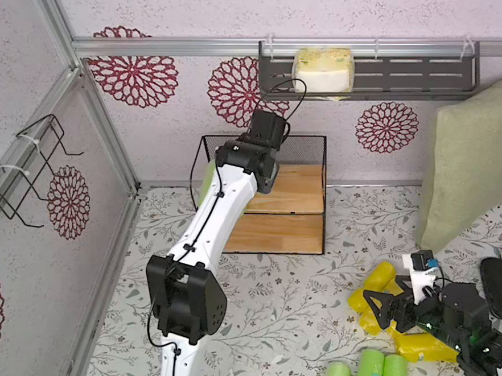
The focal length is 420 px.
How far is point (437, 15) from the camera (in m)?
0.916
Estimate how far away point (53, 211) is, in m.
0.917
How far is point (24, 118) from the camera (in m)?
0.821
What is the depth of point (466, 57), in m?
0.948
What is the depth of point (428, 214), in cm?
100.2
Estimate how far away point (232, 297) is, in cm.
100.3
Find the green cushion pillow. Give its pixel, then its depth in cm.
(485, 140), 85.9 cm
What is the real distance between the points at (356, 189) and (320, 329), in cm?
45.3
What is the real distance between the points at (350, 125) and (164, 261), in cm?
72.1
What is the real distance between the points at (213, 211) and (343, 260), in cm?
51.4
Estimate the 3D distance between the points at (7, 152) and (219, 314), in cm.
51.6
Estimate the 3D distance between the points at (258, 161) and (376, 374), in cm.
48.1
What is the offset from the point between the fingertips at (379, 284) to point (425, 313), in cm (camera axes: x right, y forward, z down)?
6.3, -10.6, 3.5
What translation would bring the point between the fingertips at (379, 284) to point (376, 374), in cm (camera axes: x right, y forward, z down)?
-0.5, 0.6, 18.0
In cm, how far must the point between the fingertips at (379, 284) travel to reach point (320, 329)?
20.0
